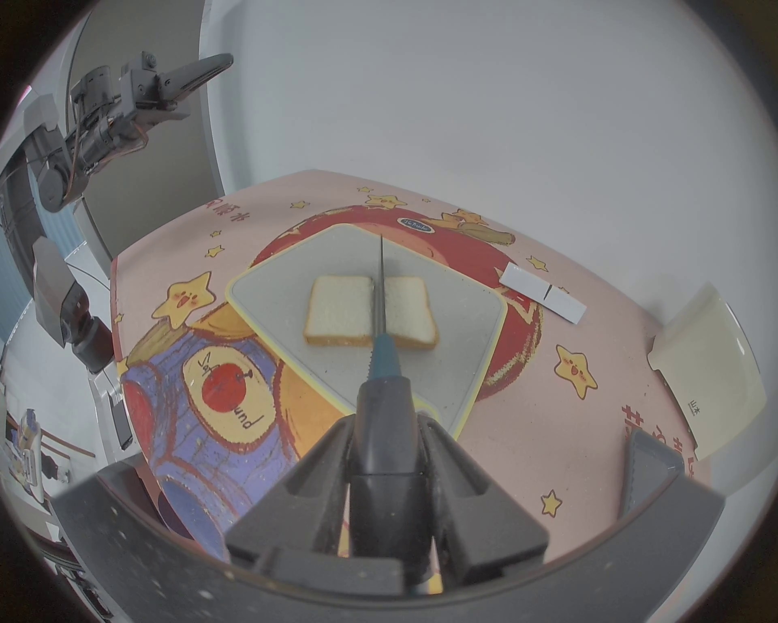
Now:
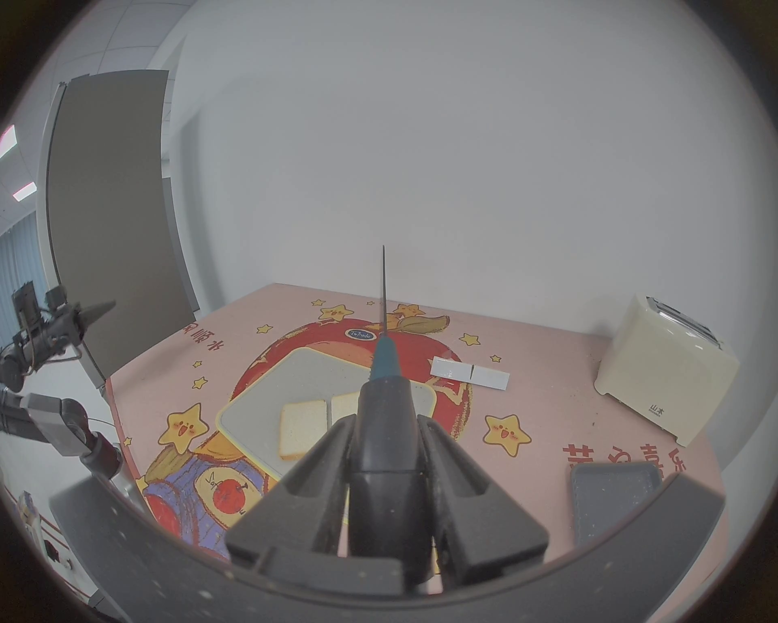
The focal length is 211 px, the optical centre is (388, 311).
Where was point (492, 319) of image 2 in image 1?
[558, 253]
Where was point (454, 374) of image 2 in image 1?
[527, 289]
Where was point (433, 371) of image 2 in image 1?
[503, 280]
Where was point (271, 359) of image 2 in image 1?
[305, 232]
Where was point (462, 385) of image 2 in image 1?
[533, 304]
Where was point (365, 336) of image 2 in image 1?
[421, 228]
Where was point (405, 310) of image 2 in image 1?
[466, 215]
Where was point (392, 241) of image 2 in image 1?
[468, 134]
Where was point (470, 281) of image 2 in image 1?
[547, 203]
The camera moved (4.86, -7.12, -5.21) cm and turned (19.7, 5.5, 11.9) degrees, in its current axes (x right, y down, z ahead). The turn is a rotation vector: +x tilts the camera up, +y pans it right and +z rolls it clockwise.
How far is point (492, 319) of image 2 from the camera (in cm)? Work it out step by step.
Same point in image 1: (558, 253)
Lens distortion: too large to triangulate
Estimated depth ≈ 46.4 cm
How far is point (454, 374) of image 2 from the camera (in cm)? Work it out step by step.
Same point in image 1: (527, 289)
Lens distortion: too large to triangulate
Estimated depth ≈ 29.7 cm
